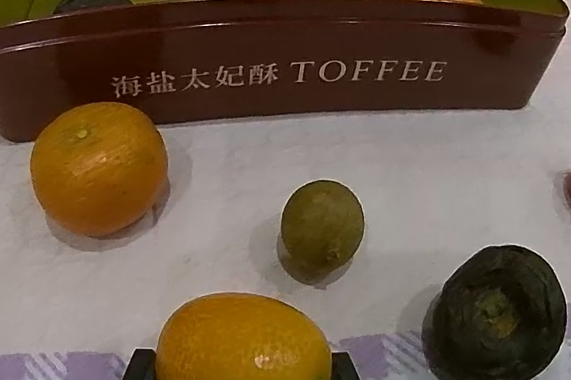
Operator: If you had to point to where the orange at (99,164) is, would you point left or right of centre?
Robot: left
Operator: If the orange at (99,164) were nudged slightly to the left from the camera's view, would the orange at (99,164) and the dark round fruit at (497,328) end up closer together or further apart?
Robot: further apart
